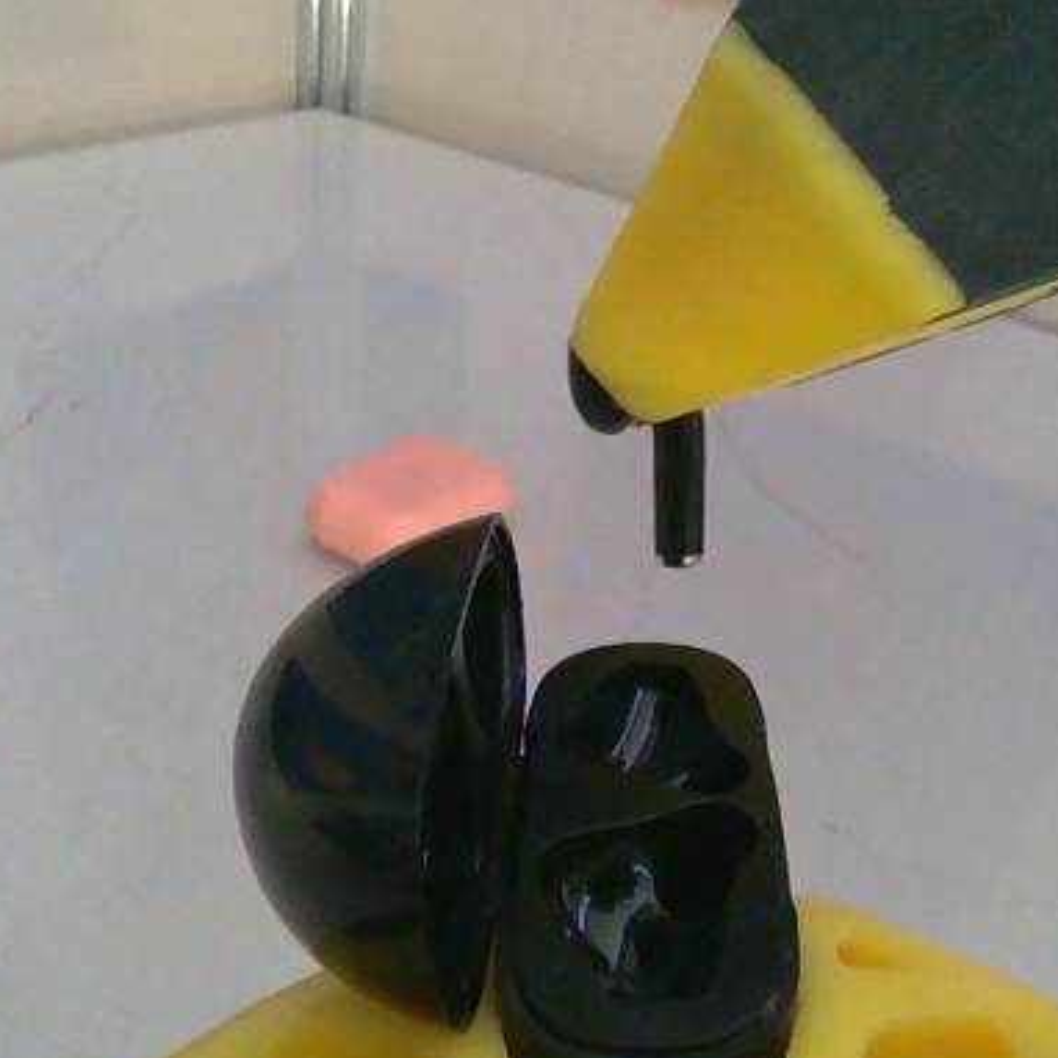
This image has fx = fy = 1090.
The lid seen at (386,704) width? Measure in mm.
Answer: about 21 millimeters
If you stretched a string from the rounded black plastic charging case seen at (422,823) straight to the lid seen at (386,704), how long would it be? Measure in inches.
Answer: about 0.3 inches
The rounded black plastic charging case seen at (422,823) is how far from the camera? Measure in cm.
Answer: about 6.2 centimeters
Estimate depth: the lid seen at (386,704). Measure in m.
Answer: about 0.068 meters
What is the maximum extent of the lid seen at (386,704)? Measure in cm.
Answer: about 3.0 centimeters
